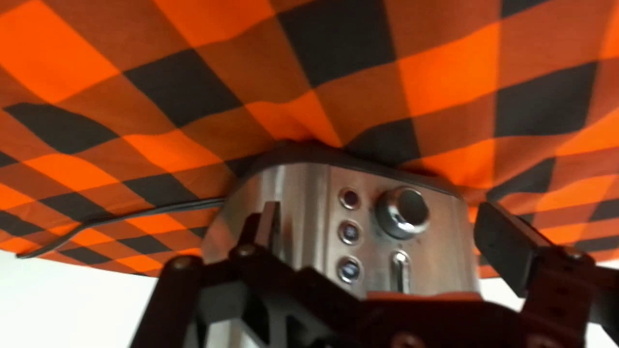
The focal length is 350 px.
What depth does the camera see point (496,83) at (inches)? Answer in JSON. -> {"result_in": 6.0}
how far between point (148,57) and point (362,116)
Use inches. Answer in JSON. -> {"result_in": 3.8}
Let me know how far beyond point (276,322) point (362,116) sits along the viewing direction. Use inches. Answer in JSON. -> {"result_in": 2.9}
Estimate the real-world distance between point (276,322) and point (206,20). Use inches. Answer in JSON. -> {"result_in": 4.3}
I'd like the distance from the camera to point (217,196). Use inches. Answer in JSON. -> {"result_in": 9.7}
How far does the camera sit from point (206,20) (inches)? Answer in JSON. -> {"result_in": 5.2}
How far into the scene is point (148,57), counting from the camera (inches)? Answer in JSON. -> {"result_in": 5.8}
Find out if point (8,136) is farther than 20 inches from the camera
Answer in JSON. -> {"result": false}
